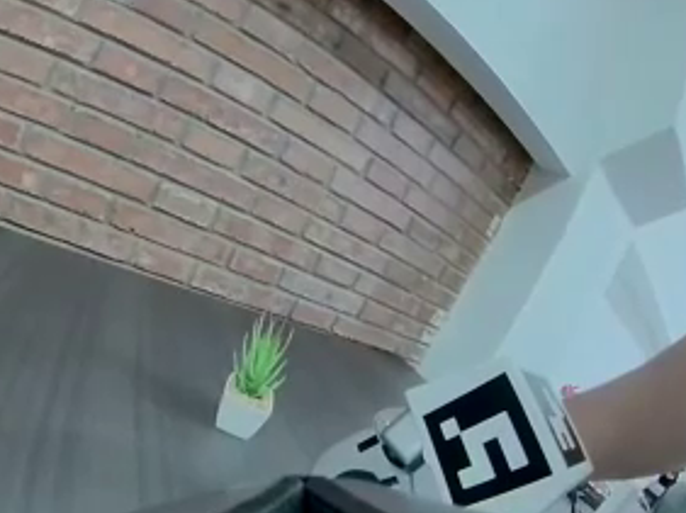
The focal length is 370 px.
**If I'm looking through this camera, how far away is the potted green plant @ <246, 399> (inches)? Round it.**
About 15 inches

